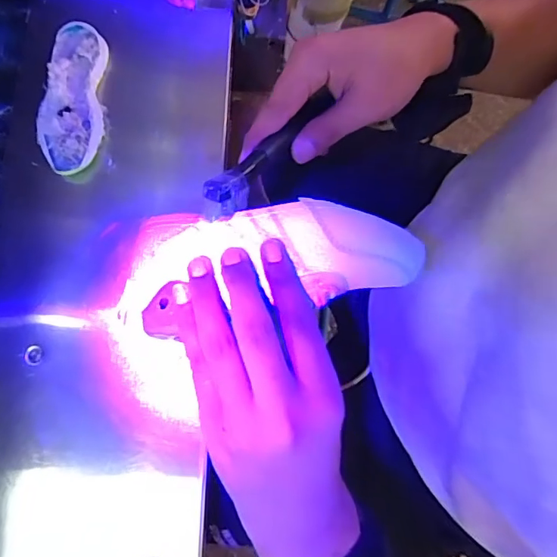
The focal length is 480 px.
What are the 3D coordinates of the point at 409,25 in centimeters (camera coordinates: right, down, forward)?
(9.2, -17.8, 32.2)

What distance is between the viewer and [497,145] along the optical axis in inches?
15.31

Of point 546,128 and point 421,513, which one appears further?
point 421,513

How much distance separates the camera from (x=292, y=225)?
0.891ft

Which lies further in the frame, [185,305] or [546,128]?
[546,128]

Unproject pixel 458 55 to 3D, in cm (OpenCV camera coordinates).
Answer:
(12.9, -16.2, 33.7)

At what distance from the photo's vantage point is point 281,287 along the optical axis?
0.262 m

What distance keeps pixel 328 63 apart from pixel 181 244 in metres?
0.153

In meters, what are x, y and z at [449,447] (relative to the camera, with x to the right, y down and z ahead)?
(0.135, 0.131, 0.433)

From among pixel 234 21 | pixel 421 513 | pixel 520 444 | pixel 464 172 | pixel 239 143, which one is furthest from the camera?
pixel 239 143

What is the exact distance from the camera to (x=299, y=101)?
12.10 inches

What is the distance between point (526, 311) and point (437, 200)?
160mm

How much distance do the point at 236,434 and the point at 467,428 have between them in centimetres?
21.7

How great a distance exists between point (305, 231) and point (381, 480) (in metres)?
0.426

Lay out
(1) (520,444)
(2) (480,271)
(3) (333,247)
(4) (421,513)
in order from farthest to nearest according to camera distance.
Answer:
(4) (421,513), (2) (480,271), (1) (520,444), (3) (333,247)

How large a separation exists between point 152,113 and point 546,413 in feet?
2.532

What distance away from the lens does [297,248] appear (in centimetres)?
27.3

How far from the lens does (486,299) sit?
1.212 ft

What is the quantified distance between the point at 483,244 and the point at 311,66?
0.185 m

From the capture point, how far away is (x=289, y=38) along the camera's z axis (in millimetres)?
617

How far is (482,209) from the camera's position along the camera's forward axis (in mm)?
379

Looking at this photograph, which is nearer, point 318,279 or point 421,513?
point 318,279

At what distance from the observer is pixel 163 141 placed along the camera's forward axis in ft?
2.950
